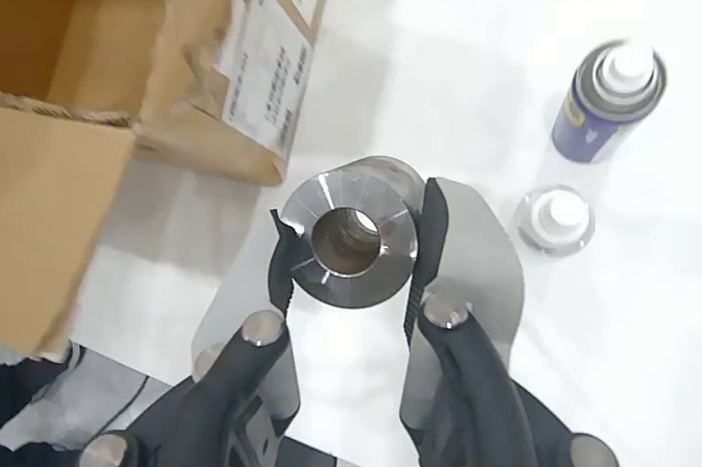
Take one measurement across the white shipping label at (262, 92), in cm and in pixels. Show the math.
Actual size: about 9.8 cm
Endpoints: (251, 138), (284, 9)
Size in the image = sqrt((284 - 251)^2 + (138 - 9)^2) = 133 px
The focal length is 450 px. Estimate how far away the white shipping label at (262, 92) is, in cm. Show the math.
Distance from the camera = focal length * actual size / size in the image = 450 * 9.8 / 133 = 33.2 cm
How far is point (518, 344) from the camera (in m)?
0.304
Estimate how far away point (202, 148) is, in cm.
27.4
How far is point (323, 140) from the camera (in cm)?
36.8
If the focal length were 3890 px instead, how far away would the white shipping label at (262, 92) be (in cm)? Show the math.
Distance from the camera = focal length * actual size / size in the image = 3890 * 9.8 / 133 = 286.6 cm
